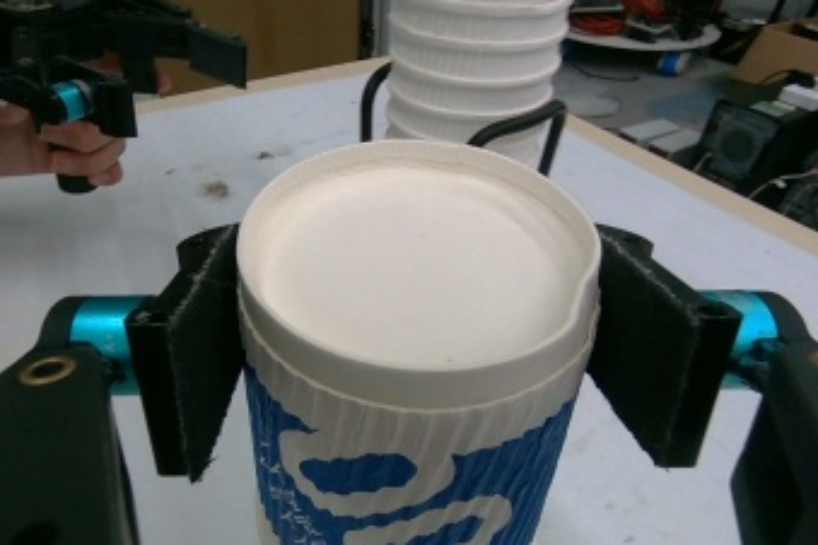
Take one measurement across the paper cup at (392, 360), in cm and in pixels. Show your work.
Real span ≈ 5.4 cm
Endpoints: (247, 360), (585, 360)
Span in the image = 585 − 247 = 338 px
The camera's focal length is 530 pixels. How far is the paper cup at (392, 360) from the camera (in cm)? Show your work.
Depth = focal length × real span / span in the image = 530 × 5.4 / 338 = 8.5 cm
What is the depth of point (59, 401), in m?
0.060
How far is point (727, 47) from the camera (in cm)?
266.5
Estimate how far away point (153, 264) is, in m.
0.345
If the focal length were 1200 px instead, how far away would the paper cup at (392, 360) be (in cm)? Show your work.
Depth = focal length × real span / span in the image = 1200 × 5.4 / 338 = 19.2 cm
